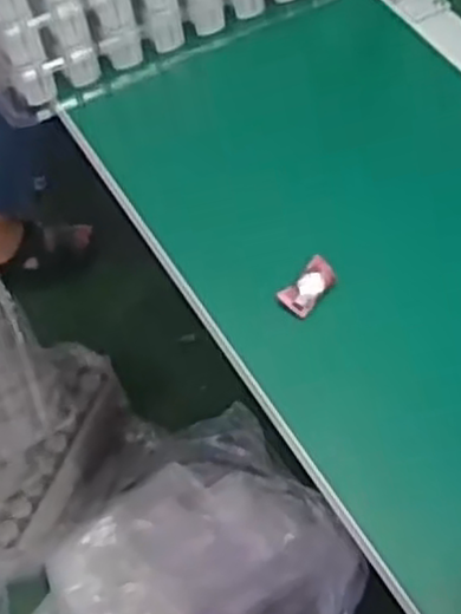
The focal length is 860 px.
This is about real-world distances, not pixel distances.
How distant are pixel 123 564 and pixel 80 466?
0.15m

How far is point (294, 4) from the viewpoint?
0.80 meters

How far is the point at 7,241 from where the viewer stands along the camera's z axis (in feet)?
4.89

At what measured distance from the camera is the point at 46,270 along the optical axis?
152.0 cm

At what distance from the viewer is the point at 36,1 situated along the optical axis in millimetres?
710

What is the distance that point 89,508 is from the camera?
1205mm

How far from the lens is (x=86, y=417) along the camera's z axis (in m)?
1.25

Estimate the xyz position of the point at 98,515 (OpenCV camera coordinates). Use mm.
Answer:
(-187, 296, 1205)

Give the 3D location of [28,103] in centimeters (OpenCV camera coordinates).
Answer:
(-16.1, -15.9, 75.1)

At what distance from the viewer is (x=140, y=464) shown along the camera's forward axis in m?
1.26

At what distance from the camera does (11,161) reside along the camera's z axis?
1513 millimetres

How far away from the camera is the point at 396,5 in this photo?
0.78m

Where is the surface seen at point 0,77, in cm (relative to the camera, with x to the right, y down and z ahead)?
(-18.2, -17.8, 74.8)
